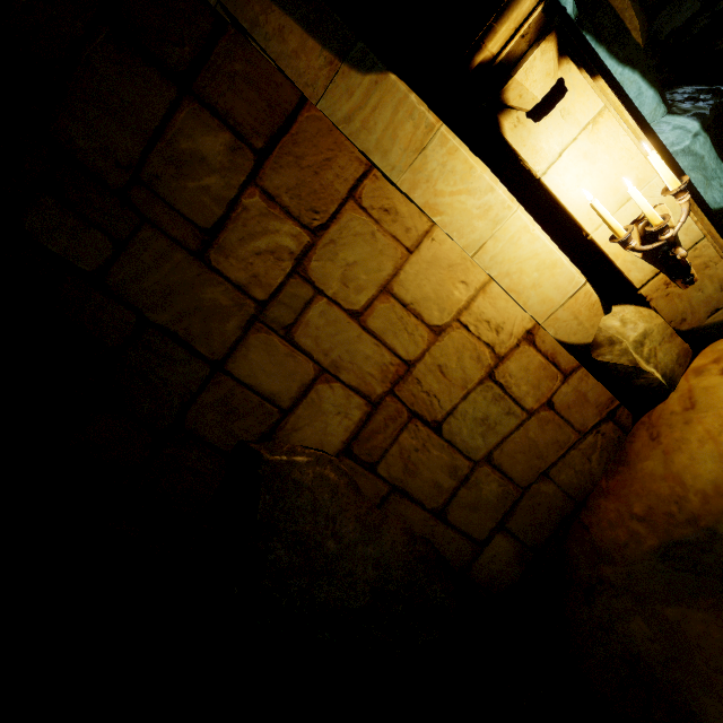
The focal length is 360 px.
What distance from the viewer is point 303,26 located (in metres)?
1.94

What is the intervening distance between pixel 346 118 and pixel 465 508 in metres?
2.93

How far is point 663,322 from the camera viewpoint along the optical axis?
258 centimetres

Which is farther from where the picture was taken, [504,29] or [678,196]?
[678,196]

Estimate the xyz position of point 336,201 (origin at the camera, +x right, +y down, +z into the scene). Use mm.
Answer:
(-158, -995, 2250)

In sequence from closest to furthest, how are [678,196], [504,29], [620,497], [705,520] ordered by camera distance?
[504,29]
[678,196]
[705,520]
[620,497]

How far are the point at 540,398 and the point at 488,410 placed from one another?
16.1 inches

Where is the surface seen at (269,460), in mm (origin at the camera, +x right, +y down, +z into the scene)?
(-625, 671, 2453)

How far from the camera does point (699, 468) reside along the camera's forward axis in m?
2.41

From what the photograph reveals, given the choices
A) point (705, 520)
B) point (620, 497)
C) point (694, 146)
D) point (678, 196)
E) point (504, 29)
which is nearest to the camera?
point (504, 29)

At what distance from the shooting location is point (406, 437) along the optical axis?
9.05 feet

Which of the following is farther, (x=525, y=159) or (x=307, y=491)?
(x=307, y=491)

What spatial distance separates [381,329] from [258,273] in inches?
35.4

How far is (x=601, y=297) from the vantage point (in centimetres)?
253

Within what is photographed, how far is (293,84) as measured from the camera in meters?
2.04

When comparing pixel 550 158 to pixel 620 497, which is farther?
pixel 620 497

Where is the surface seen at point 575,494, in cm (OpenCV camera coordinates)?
(184, 114, 311)

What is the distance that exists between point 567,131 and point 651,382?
182 cm

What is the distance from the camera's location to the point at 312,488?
2.56 m

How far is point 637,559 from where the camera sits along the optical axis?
2713mm

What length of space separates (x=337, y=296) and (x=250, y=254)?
61 cm

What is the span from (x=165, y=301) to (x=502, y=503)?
2.97 m

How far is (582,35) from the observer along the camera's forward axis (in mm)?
2051
